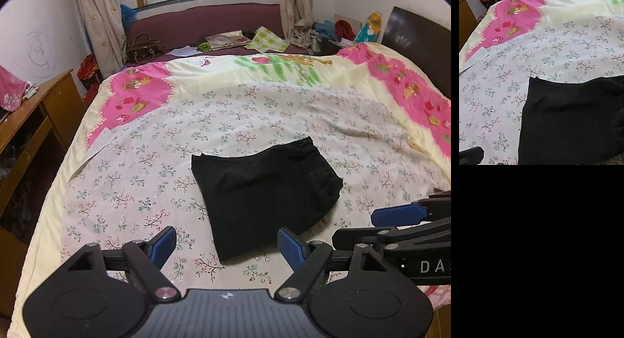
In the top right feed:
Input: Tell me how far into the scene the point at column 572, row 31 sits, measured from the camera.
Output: 69.9 centimetres
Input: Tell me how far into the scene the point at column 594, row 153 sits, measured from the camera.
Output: 33.4 centimetres
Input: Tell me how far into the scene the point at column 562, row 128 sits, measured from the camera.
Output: 39.1 centimetres
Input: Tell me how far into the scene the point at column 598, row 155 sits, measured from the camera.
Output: 32.9 centimetres
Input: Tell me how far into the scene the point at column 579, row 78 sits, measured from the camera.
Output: 51.0 centimetres
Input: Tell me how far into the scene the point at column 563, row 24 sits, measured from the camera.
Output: 75.2 centimetres
